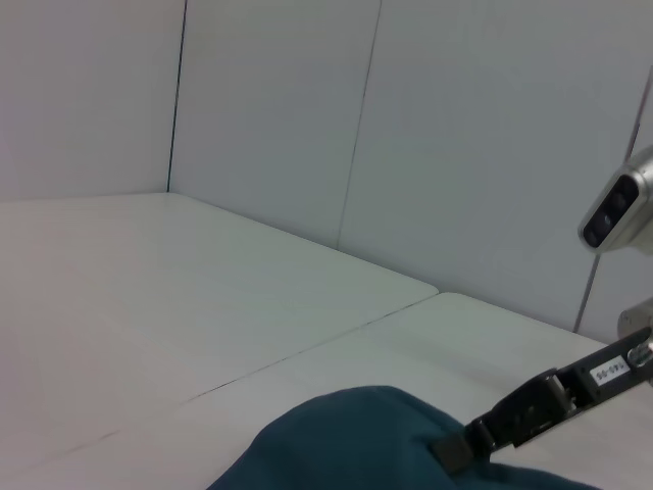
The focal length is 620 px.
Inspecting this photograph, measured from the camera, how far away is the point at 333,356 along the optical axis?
62.2 centimetres

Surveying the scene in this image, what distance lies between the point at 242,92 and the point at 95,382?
709 millimetres

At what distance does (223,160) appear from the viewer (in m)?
1.137

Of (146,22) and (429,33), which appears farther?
(146,22)

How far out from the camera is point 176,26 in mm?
1125

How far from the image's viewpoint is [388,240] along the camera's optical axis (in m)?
0.974

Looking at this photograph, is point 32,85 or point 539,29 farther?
point 32,85

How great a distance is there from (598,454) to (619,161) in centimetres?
40.2

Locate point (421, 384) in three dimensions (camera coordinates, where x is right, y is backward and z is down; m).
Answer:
(0.097, -0.598, 0.130)

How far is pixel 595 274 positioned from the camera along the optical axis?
0.810 m

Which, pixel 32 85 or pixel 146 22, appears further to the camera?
pixel 146 22

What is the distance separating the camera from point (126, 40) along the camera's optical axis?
1.045m

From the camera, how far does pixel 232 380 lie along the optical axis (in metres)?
0.541

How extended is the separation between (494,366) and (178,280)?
38.0cm

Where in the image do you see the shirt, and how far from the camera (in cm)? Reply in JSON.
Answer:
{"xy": [348, 449], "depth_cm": 45.7}

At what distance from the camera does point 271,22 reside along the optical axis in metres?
1.043

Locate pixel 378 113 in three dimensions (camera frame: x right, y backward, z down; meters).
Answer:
(0.089, -0.958, -0.208)
